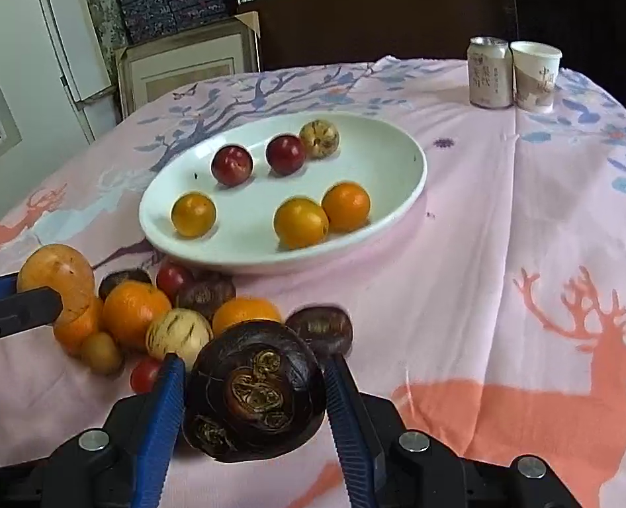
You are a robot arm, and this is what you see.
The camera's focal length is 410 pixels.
the paper cup at [538, 74] to the can at [488, 71] dist: 7.1 cm
lens-to-spot at [325, 174] distance: 39.2 cm
additional distance the paper cup at [538, 74] beyond the dark brown fruit at [254, 397]: 32.2 cm
estimated depth of the white plate at [386, 154]: 38.1 cm
camera-to-can at [488, 71] distance: 46.7 cm
distance from camera to the orange fruit at [55, 275]: 17.7 cm
the spot at [6, 488] distance from lens: 5.3 cm
foreground pick, the spot at [523, 445] vs the spot at [201, 31]: The spot at [523, 445]
